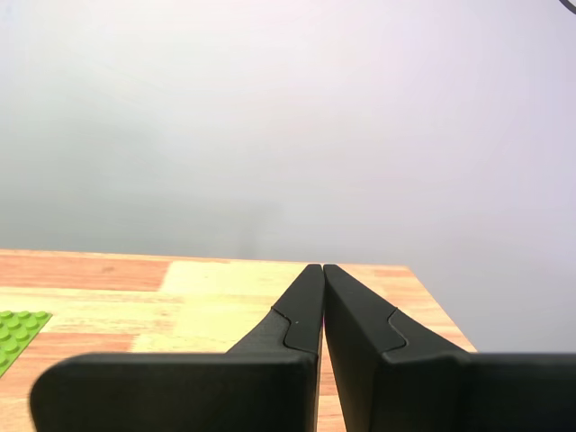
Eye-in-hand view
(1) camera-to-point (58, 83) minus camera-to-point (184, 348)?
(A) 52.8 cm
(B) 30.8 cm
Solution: A
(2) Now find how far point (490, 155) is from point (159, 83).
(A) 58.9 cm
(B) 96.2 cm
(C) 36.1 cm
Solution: B
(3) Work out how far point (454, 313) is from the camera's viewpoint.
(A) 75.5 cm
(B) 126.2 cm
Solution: B
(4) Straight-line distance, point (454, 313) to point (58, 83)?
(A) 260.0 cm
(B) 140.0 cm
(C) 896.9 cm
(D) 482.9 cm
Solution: B
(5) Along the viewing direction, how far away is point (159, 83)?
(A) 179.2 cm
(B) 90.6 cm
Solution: B
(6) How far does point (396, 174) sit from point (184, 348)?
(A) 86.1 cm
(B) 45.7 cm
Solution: A
